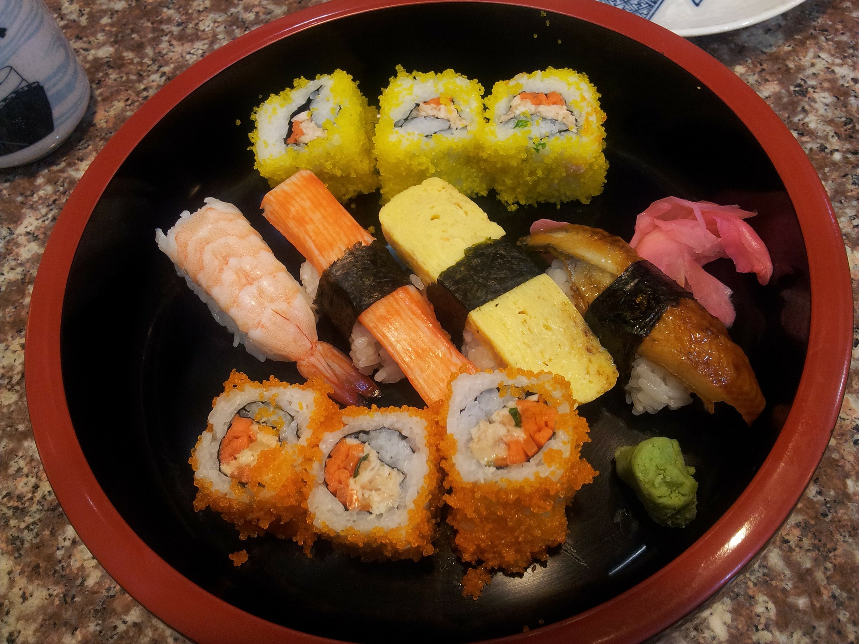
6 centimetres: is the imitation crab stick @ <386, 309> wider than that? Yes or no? no
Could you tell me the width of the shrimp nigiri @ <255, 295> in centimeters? 2.8
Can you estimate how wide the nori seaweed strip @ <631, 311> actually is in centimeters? 1.9
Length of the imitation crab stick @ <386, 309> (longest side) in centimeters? 8.2
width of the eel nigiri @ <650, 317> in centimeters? 2.9
